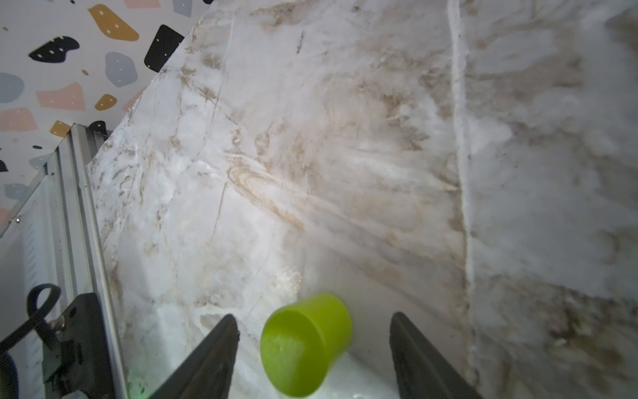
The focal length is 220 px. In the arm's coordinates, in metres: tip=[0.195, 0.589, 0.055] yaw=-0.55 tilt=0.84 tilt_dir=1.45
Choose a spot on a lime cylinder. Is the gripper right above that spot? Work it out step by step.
Lime cylinder: at (306, 334)
Going straight down, the gripper lands at: (312, 325)
Error right in the image ~ 0.002 m
Error up in the image ~ -0.001 m
Image right, in the arm's axes = (cos(yaw), sin(yaw)) = (cos(-0.55), sin(-0.55)) = (0.853, -0.523)
Image up, in the arm's axes = (-sin(yaw), cos(yaw)) = (0.523, 0.853)
Move = error right * image right + error up * image up = 0.002 * (0.853, -0.523) + (-0.001) * (0.523, 0.853) = (0.001, -0.002) m
Goal = tip + move = (0.195, 0.589) + (0.001, -0.002) = (0.196, 0.587) m
Distance to move = sqrt(0.001**2 + (-0.002)**2) = 0.002 m
Lined up (within 0.02 m)? 0.002 < 0.02, so yes
